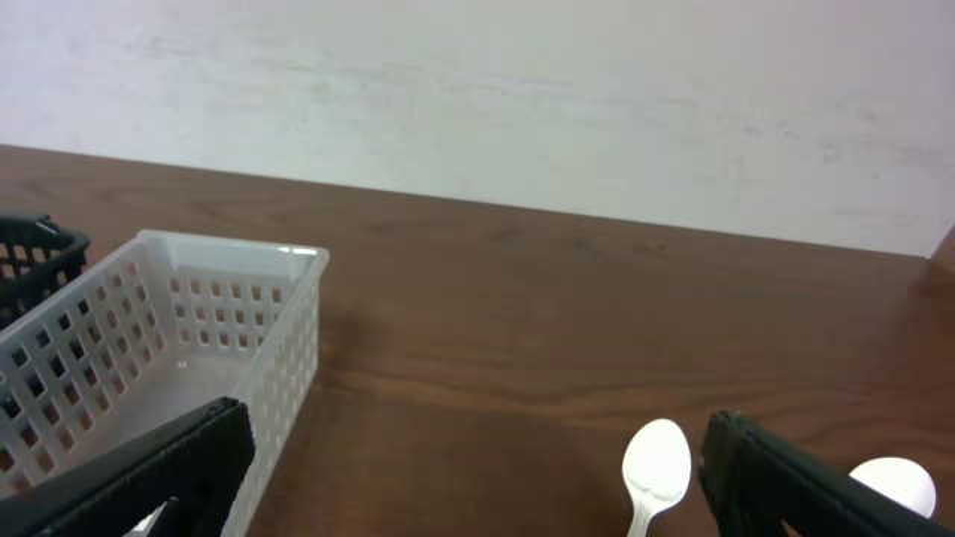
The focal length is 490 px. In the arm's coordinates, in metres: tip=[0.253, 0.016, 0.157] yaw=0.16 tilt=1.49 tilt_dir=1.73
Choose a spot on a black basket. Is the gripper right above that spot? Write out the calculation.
Black basket: at (41, 246)
Going straight down, the gripper lands: below the picture
Offset right in the picture: about -0.268 m
Offset up in the picture: about 0.197 m
Picture right, in the arm's axes = (cos(yaw), sin(yaw)) = (cos(0.16), sin(0.16)) = (0.987, 0.159)
Picture up, in the arm's axes = (-sin(yaw), cos(yaw)) = (-0.159, 0.987)
Move = offset right * picture right + offset up * picture up = -0.268 * (0.987, 0.159) + 0.197 * (-0.159, 0.987) = (-0.296, 0.152) m
New position = tip + move = (0.253, 0.016) + (-0.296, 0.152) = (-0.043, 0.168) m
Distance to move = sqrt((-0.296)^2 + 0.152^2) = 0.333 m
Lined up (within 0.02 m)? 0.333 >= 0.02, so no
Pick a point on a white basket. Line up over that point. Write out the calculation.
White basket: at (160, 336)
Going straight down, the gripper lands: below the picture
Offset right in the picture: about -0.213 m
Offset up in the picture: about 0.199 m
Picture right, in the arm's axes = (cos(yaw), sin(yaw)) = (cos(0.16), sin(0.16)) = (0.987, 0.159)
Picture up, in the arm's axes = (-sin(yaw), cos(yaw)) = (-0.159, 0.987)
Move = offset right * picture right + offset up * picture up = -0.213 * (0.987, 0.159) + 0.199 * (-0.159, 0.987) = (-0.242, 0.163) m
New position = tip + move = (0.253, 0.016) + (-0.242, 0.163) = (0.011, 0.179) m
Distance to move = sqrt((-0.242)^2 + 0.163^2) = 0.292 m
Already lined up (within 0.02 m)? 0.292 >= 0.02, so no
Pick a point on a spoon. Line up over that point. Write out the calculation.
Spoon: at (658, 467)
Going straight down, the gripper lands: below the picture
Offset right in the picture: about 0.114 m
Offset up in the picture: about 0.124 m
Picture right, in the arm's axes = (cos(yaw), sin(yaw)) = (cos(0.16), sin(0.16)) = (0.987, 0.159)
Picture up, in the arm's axes = (-sin(yaw), cos(yaw)) = (-0.159, 0.987)
Move = offset right * picture right + offset up * picture up = 0.114 * (0.987, 0.159) + 0.124 * (-0.159, 0.987) = (0.093, 0.141) m
New position = tip + move = (0.253, 0.016) + (0.093, 0.141) = (0.346, 0.157) m
Distance to move = sqrt(0.093^2 + 0.141^2) = 0.169 m
Already lined up (within 0.02 m)? 0.169 >= 0.02, so no
